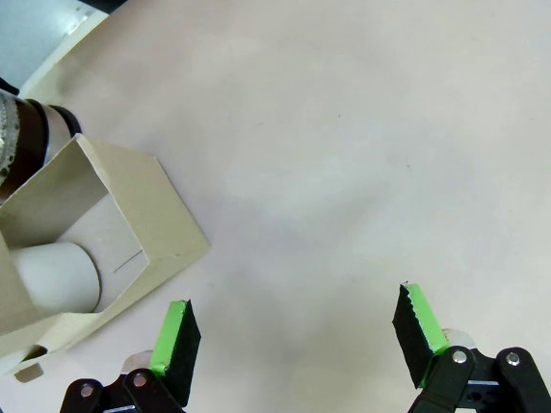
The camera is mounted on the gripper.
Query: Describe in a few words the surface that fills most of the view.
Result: A plain, pale, off-white surface
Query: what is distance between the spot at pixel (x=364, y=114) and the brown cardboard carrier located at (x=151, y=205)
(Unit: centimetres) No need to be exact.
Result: 16
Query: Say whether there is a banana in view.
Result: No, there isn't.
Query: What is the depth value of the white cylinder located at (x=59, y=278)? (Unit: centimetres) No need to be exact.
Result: 21
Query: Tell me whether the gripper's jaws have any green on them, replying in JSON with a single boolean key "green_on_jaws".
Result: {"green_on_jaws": true}
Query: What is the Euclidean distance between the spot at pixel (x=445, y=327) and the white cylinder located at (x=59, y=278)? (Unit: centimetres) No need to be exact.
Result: 28
